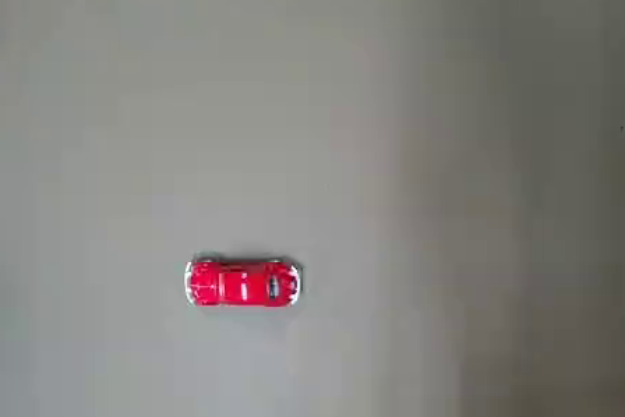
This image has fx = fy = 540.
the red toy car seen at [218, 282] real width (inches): 1.7
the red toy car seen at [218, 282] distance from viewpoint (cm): 54.3
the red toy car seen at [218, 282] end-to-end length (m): 0.116
